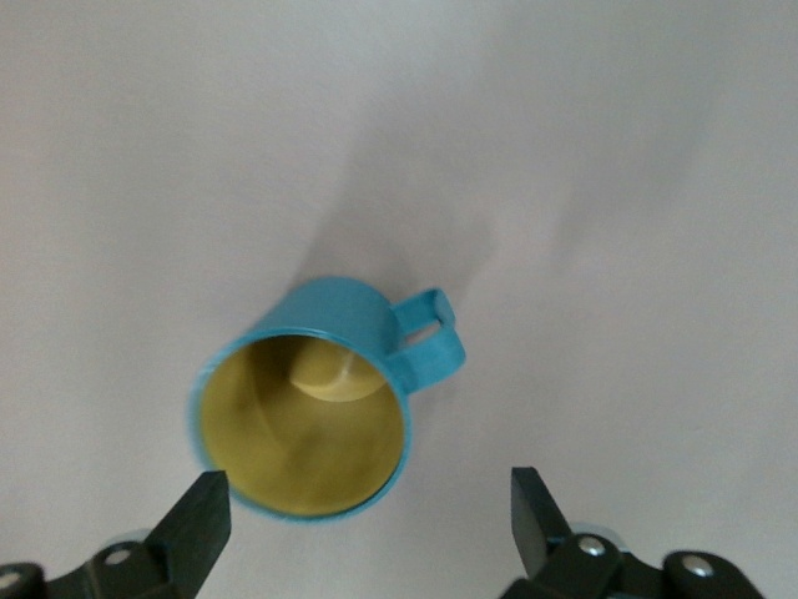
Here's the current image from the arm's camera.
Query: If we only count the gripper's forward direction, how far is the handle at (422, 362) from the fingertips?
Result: I'd say 0.8 cm.
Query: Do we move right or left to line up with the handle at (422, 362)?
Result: Right.
